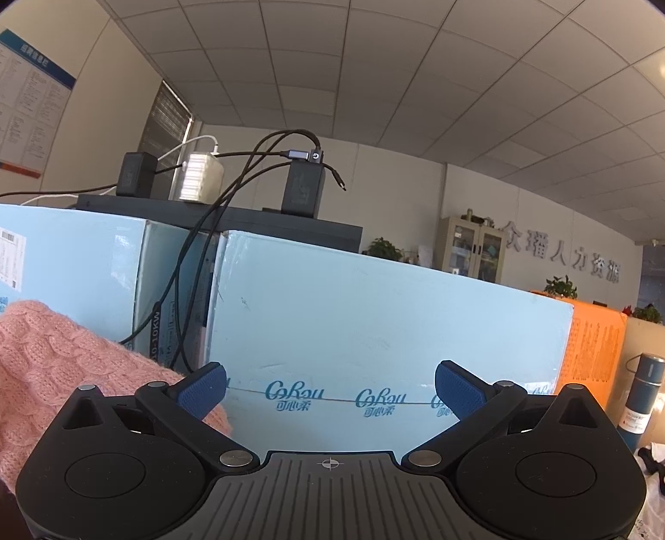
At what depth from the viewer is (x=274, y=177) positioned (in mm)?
3888

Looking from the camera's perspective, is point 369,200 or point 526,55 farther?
point 369,200

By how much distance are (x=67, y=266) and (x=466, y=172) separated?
4407mm

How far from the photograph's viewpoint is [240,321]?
0.263m

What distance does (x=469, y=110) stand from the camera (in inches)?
99.30

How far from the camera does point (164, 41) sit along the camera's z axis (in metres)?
1.946

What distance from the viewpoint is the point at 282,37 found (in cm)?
197.5

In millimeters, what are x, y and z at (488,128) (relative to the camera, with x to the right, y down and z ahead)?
(1541, -1428, 2714)

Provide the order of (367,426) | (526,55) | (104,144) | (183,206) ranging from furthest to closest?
(104,144) → (526,55) → (183,206) → (367,426)

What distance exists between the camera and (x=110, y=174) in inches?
90.60

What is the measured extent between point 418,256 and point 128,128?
350.6 centimetres

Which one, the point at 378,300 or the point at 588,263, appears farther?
the point at 588,263

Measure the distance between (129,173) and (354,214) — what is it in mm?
3617

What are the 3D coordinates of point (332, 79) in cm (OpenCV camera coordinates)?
(-0.3, -171.5, 252.7)

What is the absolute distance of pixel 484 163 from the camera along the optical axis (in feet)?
11.799

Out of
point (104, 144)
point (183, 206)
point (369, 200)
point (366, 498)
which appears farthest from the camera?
point (369, 200)

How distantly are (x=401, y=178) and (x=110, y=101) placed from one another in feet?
11.059

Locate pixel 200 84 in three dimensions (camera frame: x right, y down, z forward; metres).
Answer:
(-1.381, -1.977, 2.793)

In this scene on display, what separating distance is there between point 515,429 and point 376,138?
3.996m

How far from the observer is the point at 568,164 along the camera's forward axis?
2.747 meters

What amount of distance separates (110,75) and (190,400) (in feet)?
9.648

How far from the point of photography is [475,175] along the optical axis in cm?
392.6

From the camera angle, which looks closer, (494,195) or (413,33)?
(413,33)
